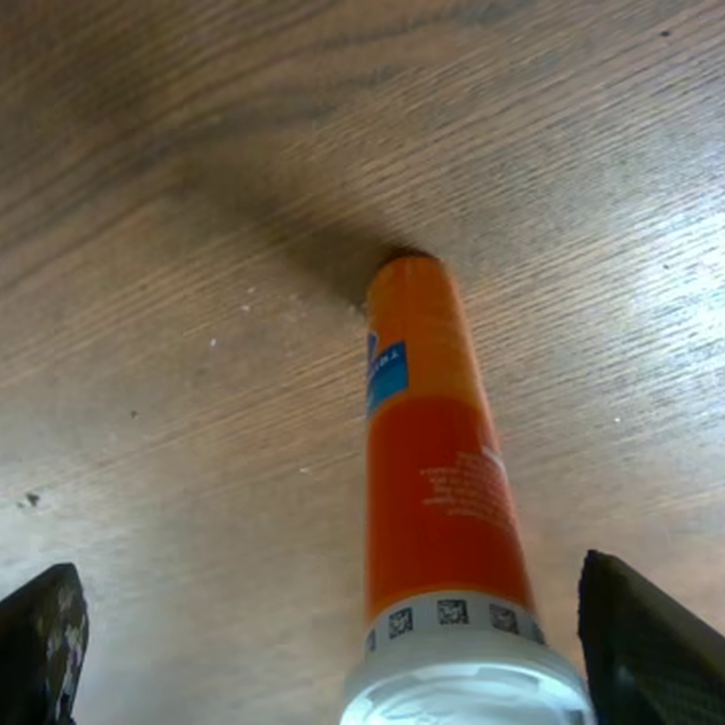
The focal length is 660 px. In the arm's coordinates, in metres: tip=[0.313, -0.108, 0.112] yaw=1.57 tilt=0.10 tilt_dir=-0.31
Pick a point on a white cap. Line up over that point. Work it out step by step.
White cap: at (480, 677)
Where the gripper would land: (321, 274)
Offset right in the image ≈ 0.024 m
Offset up in the image ≈ -0.004 m
Image right, in the arm's axes = (cos(yaw), sin(yaw)) = (cos(1.57), sin(1.57)) = (0.001, 1.000)
Image up, in the arm's axes = (-sin(yaw), cos(yaw)) = (-1.000, 0.001)
Move = offset right × image right + offset up × image up = 0.024 × (0.001, 1.000) + (-0.004) × (-1.000, 0.001) = (0.004, 0.024) m
Goal = tip + move = (0.313, -0.108) + (0.004, 0.024) = (0.317, -0.084) m
Distance to move = √(0.004² + 0.024²) = 0.024 m
Lined up before the move (within 0.02 m)? 0.024 ≥ 0.02, so no
